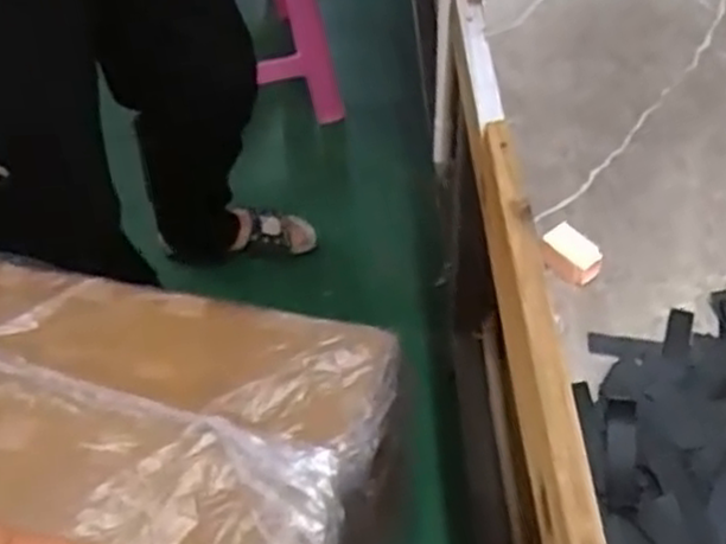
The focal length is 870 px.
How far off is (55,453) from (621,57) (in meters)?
0.567

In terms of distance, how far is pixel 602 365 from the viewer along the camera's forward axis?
1.716 ft

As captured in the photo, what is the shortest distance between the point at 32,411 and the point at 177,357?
0.119 metres

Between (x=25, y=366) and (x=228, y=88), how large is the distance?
1.454 feet

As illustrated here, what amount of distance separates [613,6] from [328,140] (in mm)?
1055

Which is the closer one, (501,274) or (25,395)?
(501,274)

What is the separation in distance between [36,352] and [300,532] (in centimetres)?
31.0

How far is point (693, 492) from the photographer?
1.498 feet

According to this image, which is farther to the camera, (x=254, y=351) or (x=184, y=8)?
(x=184, y=8)

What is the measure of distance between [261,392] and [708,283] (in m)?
0.378

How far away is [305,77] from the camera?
5.665 ft

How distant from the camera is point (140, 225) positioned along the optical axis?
1350 millimetres

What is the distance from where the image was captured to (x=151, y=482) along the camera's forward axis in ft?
2.299

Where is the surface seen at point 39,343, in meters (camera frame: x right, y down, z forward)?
(-0.284, 0.061, 0.827)

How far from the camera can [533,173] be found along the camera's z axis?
0.633 meters

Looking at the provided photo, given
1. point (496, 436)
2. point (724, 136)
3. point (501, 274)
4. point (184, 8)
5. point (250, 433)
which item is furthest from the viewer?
point (496, 436)

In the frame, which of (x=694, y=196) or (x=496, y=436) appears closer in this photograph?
(x=694, y=196)

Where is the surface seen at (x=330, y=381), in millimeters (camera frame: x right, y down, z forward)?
(-26, 92, 767)

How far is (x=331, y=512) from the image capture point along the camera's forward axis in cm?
68.4

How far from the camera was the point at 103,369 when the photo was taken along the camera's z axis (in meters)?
0.806

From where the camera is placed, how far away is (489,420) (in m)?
1.131

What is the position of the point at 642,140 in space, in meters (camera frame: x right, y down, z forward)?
(0.218, -0.102, 0.657)

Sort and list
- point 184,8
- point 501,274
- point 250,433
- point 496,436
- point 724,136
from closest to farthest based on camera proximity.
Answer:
point 501,274 < point 724,136 < point 250,433 < point 184,8 < point 496,436
